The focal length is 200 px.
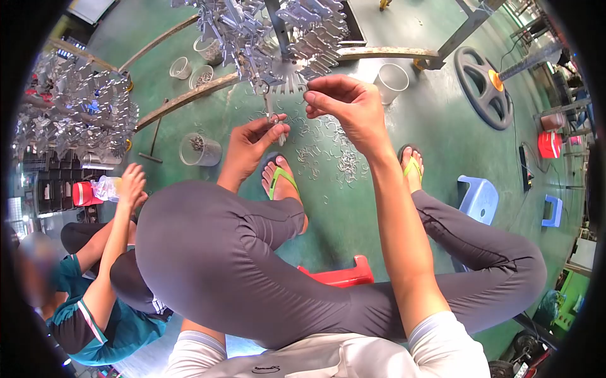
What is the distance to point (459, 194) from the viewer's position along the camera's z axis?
60.9 centimetres

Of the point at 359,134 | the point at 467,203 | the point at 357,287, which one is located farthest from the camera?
the point at 467,203

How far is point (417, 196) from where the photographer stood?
51.4cm

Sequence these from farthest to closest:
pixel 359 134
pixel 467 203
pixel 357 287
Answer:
pixel 467 203, pixel 357 287, pixel 359 134

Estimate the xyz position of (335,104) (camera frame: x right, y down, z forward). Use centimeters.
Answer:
(3.8, -10.6, 23.2)

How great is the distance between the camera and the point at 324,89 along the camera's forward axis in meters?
0.244

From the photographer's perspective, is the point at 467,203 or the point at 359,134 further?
the point at 467,203

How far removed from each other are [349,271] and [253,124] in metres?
0.488

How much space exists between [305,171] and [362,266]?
362mm

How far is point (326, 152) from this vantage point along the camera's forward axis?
0.635 m

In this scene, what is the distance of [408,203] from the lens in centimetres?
26.4

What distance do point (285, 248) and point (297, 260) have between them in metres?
0.061

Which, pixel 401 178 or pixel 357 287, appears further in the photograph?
pixel 357 287

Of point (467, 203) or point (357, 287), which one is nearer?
point (357, 287)

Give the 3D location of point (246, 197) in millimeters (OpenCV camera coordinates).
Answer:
(-201, 34, 637)

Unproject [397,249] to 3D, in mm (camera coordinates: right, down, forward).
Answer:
(150, 104, 284)

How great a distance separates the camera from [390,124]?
622 millimetres

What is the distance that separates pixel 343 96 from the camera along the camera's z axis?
0.264 m

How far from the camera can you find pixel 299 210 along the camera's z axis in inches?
20.37

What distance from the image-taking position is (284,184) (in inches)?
23.30

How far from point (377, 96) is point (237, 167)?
248 millimetres

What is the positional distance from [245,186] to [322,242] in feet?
1.065

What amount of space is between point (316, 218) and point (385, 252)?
34.9cm
